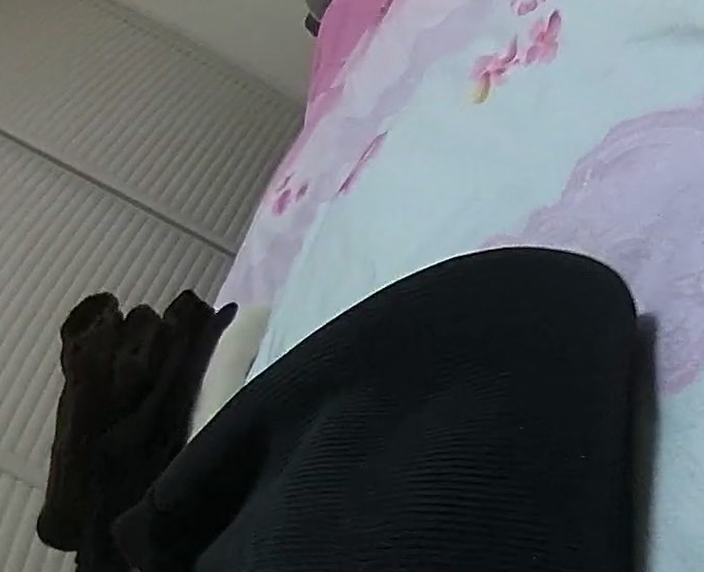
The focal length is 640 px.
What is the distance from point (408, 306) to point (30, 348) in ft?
5.144

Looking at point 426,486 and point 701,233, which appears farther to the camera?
point 701,233

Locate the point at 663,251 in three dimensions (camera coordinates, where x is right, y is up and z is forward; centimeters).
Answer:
(9.3, 1.4, 17.8)

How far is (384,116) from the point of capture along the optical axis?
1.903 feet

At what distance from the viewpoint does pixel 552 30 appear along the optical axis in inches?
12.85

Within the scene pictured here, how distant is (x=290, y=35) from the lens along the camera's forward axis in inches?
96.59

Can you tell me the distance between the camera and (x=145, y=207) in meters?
1.933

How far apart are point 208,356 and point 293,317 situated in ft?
0.693

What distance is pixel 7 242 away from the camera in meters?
1.620

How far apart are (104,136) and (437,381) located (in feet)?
6.945

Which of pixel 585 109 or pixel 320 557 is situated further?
pixel 585 109

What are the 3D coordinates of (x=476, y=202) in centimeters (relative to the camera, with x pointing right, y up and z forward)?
(6.1, 4.3, 31.9)

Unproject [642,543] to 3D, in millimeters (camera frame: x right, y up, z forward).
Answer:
(66, -58, 126)

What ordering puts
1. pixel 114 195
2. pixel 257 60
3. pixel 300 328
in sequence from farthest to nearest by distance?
pixel 257 60, pixel 114 195, pixel 300 328

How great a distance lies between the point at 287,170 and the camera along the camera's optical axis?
45.79 inches

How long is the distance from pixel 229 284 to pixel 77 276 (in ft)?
2.828

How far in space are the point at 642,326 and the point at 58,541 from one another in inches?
26.93

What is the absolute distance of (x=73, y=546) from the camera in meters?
0.637

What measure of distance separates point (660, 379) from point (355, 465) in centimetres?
8.2

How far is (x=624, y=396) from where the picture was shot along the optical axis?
0.472 ft

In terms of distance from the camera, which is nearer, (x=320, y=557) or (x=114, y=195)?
(x=320, y=557)

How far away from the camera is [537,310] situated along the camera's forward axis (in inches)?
6.07

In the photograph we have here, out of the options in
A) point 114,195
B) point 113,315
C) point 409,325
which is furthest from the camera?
point 114,195
